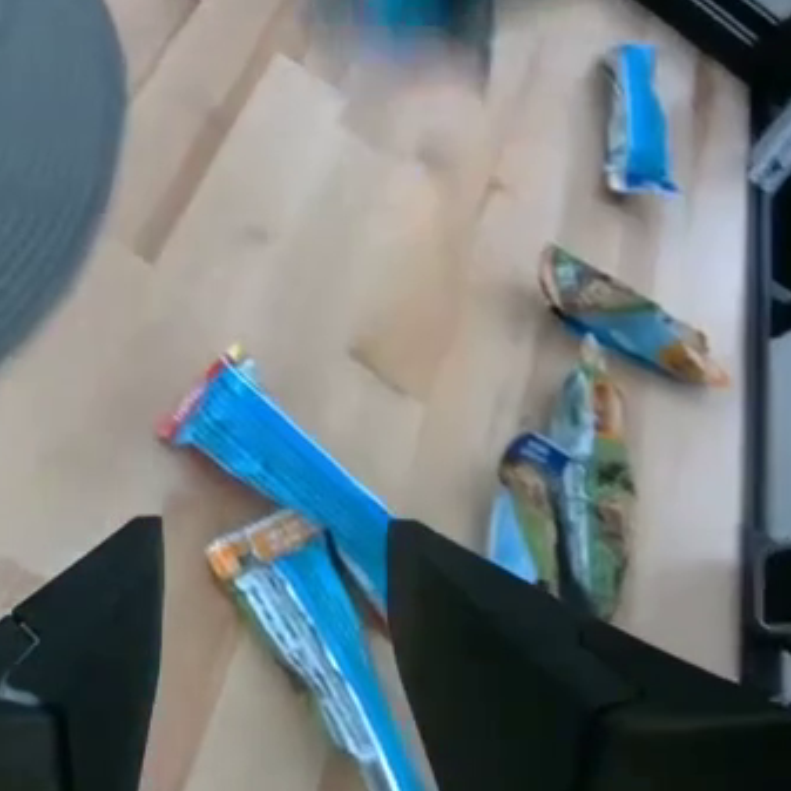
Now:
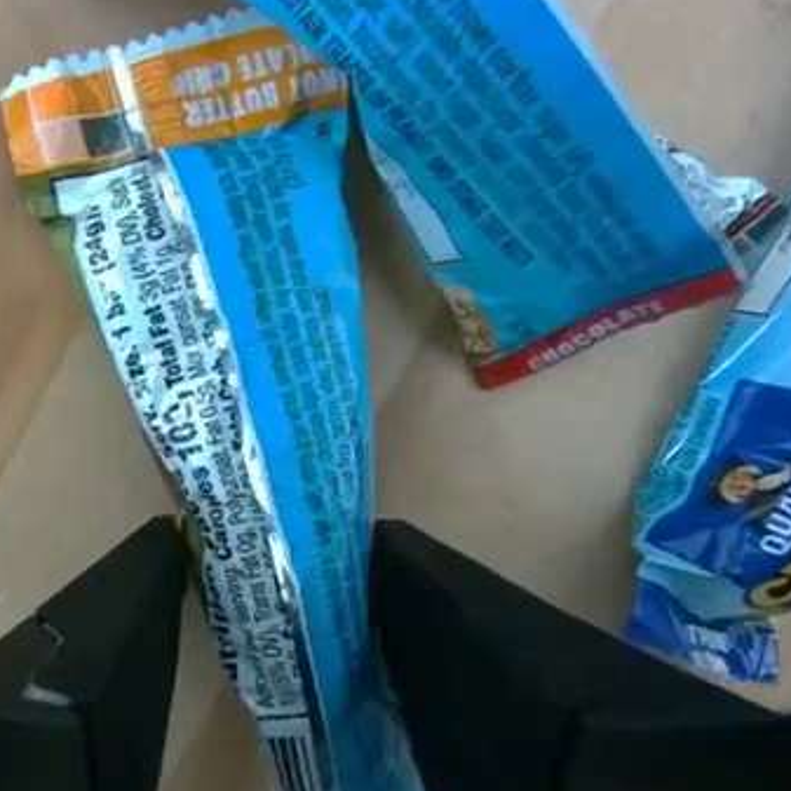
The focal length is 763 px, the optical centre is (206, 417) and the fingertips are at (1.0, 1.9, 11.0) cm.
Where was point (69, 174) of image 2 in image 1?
[238, 576]
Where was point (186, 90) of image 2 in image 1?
[270, 539]
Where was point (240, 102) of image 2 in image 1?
[290, 545]
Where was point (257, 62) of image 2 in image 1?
[291, 526]
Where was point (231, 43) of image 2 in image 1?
[281, 522]
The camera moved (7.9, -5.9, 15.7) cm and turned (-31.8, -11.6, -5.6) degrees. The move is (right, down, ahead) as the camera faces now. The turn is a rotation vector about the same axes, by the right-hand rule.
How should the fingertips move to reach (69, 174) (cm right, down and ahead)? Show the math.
In image 1: (238, 576)
Lens distortion: small
Corrected for the turn = (238, 576) rotated by (31.8, 11.6, 5.6) degrees = (410, 147)
Disparity in x = 410 - 69 = 341 px
Pixels from centre = 410 - 206 = 204 px
Depth = (focal length · move right - pixels from centre · move ahead) / disparity = (763 · 7.9 - 204 · 15.7) / 341 = (6027.7 - 3202.8) / 341 = 2824.9 / 341 = 8.3 cm
Right of the camera = (x - centre x) · depth / focal length = (69 - 206) · 8.3 / 763 = -1.5 cm
Down from the camera = (y - centre y) · depth / focal length = (174 - 417) · 8.3 / 763 = -2.6 cm
Offset = (right, down, depth) - fingertips = (-1.5, -2.6, 8.3) - (1.0, 1.9, 11.0) = (-2.5, -4.5, -2.7) cm
If I closed now, would that point be between the fingertips? no
